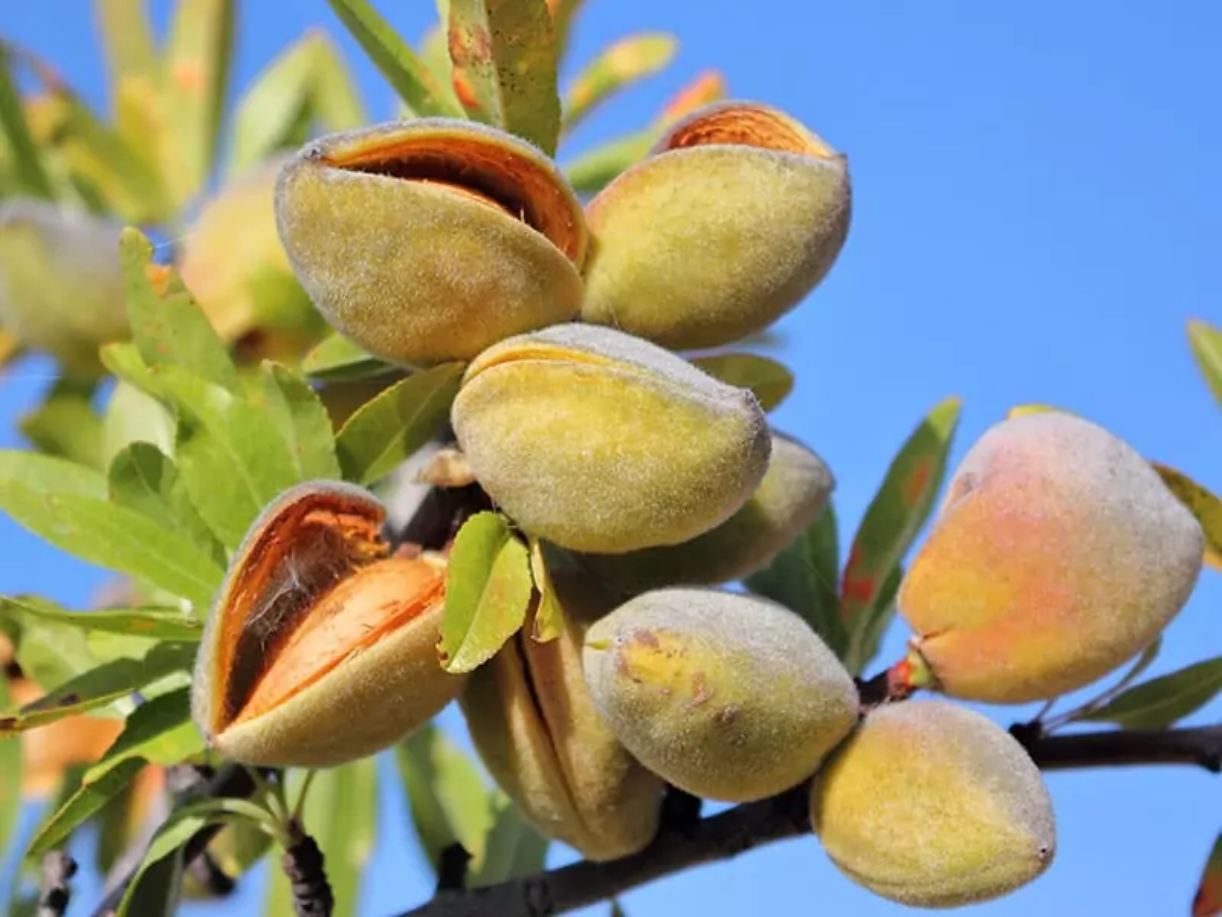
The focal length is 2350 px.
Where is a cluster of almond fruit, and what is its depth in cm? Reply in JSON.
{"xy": [668, 515], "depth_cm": 27.0}
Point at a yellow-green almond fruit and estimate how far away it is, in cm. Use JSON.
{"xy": [607, 439], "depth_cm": 26.8}
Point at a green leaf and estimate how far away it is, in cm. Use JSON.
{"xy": [895, 517], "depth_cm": 33.5}
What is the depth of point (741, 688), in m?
0.265
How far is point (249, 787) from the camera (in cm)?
32.3
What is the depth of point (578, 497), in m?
0.271
